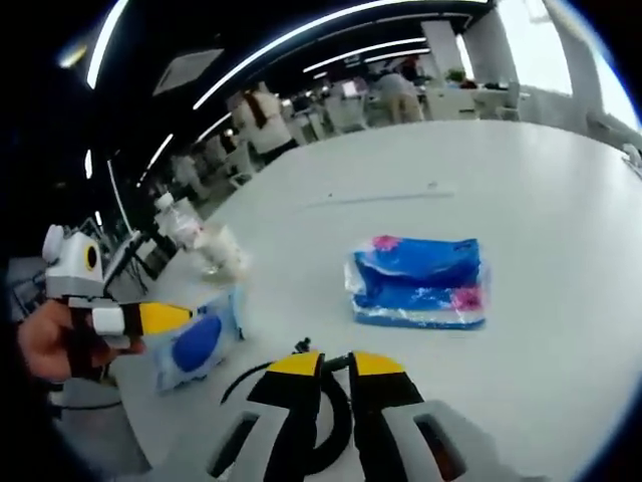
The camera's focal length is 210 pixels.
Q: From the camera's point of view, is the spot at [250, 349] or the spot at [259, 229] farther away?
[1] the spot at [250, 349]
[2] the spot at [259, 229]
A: [2] the spot at [259, 229]
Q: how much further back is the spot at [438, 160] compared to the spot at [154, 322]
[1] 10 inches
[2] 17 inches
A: [1] 10 inches
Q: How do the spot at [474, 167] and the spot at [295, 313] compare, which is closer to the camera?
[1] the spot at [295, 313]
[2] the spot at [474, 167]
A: [1] the spot at [295, 313]
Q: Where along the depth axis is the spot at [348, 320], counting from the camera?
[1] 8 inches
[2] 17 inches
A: [1] 8 inches
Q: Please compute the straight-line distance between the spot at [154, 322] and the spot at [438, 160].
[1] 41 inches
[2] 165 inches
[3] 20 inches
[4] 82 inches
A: [3] 20 inches
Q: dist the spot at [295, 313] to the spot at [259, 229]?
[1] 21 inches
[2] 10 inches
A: [2] 10 inches
